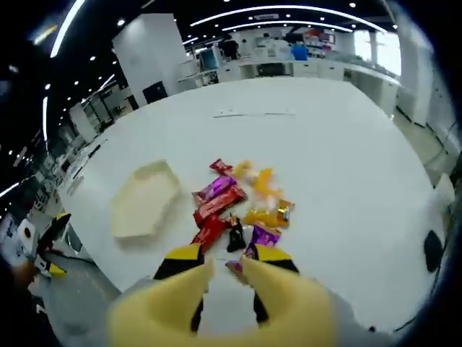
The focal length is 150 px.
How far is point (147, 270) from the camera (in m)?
0.198
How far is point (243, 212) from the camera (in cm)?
23.7
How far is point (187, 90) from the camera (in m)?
2.720
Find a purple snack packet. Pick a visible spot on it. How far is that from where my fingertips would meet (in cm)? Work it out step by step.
Where the fingertips would meet: at (240, 238), depth ≈ 12.8 cm
Purple snack packet: at (224, 182), depth ≈ 27.1 cm
Forward = object depth − fingertip depth = 27.1 − 12.8 = 14.3 cm
Right of the fingertips ≈ -1.7 cm
Down from the fingertips ≈ -4.5 cm
Distance = √(forward² + right² + down²) = √(14.3² + (-1.7)² + (-4.5)²) = 15.1 cm
